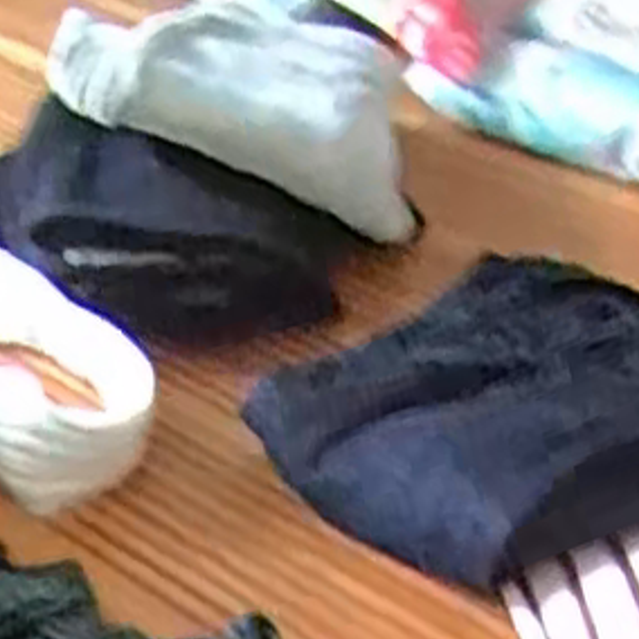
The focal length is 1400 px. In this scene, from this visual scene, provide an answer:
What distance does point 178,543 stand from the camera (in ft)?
2.592

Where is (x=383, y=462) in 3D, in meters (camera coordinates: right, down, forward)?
(0.035, 0.079, 0.780)

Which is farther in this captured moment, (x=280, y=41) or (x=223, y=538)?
(x=280, y=41)

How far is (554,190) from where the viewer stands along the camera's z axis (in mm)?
1112

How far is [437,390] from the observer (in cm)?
81.4

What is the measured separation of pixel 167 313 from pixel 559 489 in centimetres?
30.0

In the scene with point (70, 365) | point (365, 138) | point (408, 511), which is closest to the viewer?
point (408, 511)

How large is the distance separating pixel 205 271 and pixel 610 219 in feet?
1.138

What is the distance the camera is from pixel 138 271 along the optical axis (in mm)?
891

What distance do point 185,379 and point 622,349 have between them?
10.54 inches

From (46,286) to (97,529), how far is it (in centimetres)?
16.4

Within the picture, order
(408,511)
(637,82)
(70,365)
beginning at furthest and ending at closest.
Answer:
(637,82) > (70,365) > (408,511)

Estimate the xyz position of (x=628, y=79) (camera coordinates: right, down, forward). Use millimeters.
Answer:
(245, -190, 1122)

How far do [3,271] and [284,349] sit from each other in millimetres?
185

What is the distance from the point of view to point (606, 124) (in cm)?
111.4

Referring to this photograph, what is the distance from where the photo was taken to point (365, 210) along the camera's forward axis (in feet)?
3.376

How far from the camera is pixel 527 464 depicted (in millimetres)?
766

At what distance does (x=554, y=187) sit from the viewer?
1.113 m

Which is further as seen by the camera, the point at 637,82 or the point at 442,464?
the point at 637,82

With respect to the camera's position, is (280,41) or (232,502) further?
(280,41)

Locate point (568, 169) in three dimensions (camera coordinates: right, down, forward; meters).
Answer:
(0.196, -0.118, 1.119)

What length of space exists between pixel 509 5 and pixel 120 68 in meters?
0.397

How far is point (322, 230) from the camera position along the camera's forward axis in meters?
1.030
